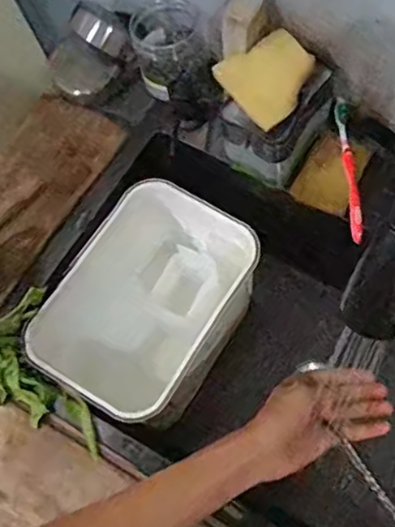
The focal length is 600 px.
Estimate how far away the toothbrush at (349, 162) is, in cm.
73.0
